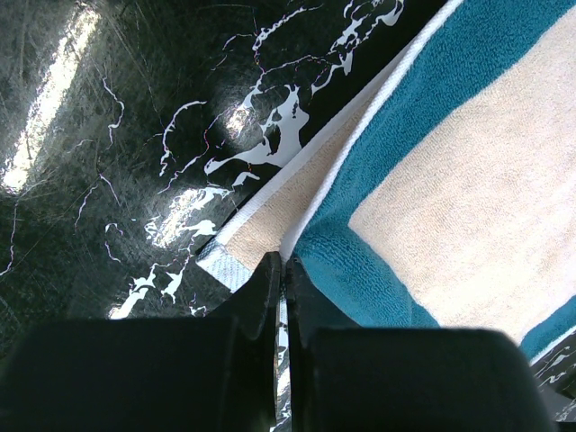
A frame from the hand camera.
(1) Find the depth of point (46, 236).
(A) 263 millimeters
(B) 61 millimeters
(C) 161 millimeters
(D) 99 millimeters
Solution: (C)
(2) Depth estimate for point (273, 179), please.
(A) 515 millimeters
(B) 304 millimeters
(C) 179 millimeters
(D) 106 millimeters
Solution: (C)
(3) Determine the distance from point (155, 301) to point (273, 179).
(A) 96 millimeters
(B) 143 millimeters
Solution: (A)
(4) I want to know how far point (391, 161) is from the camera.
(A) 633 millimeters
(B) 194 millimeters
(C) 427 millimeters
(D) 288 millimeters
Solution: (B)
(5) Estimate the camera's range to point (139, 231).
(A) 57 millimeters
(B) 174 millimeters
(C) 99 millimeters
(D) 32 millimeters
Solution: (B)
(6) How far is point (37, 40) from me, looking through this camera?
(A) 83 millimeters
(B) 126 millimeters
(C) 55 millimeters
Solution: (B)
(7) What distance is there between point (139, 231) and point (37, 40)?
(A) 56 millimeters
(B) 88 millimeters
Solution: (B)
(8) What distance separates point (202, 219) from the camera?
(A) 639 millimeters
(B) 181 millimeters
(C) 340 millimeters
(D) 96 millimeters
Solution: (B)
